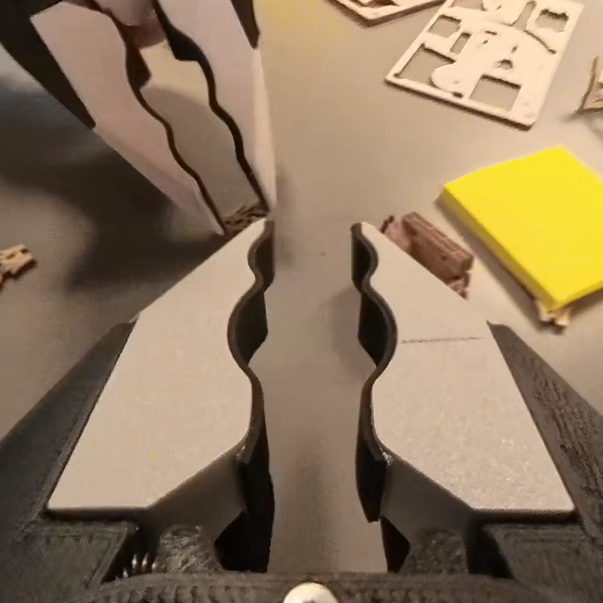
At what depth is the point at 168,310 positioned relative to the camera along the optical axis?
0.329ft

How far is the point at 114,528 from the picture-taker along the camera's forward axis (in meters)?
0.065

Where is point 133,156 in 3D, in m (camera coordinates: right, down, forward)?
(-0.065, -0.058, 0.191)

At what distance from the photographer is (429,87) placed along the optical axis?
0.293m

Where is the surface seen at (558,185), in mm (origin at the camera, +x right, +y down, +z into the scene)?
(126, -59, 236)

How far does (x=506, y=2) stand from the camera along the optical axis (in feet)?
1.164

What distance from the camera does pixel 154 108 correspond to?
27.1 cm

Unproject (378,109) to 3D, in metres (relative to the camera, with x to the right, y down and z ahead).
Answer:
(0.044, -0.113, 0.278)

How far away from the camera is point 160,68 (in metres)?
0.293

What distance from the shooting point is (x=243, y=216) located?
0.743 feet

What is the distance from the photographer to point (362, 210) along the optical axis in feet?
0.764

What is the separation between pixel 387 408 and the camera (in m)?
0.079
